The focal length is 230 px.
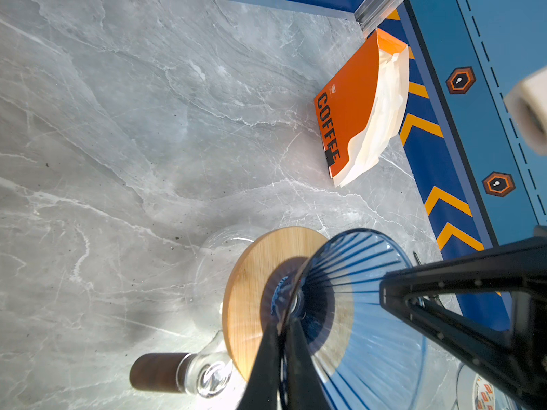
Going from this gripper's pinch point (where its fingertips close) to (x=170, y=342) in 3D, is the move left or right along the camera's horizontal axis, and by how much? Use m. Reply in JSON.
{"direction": "left", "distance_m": 0.100}

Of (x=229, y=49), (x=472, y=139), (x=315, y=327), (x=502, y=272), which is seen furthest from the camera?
(x=472, y=139)

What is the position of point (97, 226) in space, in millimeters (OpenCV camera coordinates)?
(-155, 17, 212)

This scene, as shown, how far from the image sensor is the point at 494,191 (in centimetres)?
42.3

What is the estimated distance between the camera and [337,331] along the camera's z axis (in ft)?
0.485

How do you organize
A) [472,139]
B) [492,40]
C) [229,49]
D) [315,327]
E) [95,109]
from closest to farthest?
[315,327] < [95,109] < [229,49] < [492,40] < [472,139]

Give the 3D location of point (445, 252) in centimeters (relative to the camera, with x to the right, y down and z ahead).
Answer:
(40.9, 10.4, 52.7)

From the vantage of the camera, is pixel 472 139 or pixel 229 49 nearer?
pixel 229 49

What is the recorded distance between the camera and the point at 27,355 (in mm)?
180

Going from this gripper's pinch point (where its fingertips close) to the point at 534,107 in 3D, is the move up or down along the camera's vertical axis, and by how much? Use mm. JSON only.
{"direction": "up", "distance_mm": 86}

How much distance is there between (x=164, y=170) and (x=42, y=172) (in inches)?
3.60

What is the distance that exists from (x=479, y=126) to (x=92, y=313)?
2.039 ft

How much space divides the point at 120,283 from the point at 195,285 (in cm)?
6.4

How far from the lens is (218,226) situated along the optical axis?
0.857ft

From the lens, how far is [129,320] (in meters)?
0.211

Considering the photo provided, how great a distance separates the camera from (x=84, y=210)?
20.9cm

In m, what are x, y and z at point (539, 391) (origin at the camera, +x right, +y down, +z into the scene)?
(0.109, 0.071, 0.091)

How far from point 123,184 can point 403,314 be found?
249 millimetres

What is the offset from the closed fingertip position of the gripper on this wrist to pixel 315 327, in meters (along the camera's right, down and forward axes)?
(0.024, 0.026, 0.057)

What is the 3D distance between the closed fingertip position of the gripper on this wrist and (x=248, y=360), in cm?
5.3

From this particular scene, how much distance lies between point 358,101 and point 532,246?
0.744 ft

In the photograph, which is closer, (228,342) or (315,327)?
(228,342)

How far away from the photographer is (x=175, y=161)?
251mm

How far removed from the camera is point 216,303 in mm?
247

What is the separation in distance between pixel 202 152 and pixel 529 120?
25.9 cm

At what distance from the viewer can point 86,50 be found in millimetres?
230

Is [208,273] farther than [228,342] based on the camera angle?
Yes
